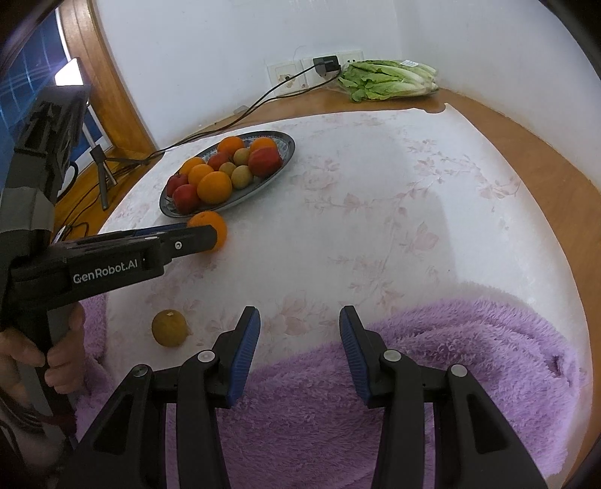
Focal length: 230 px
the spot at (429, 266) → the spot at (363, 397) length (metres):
0.103
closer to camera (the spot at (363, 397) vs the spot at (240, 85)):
spot at (363, 397)
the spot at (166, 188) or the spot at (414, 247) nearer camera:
spot at (414, 247)
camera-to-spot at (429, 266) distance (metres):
0.137
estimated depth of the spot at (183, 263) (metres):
0.189
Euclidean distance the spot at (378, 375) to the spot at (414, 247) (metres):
0.105
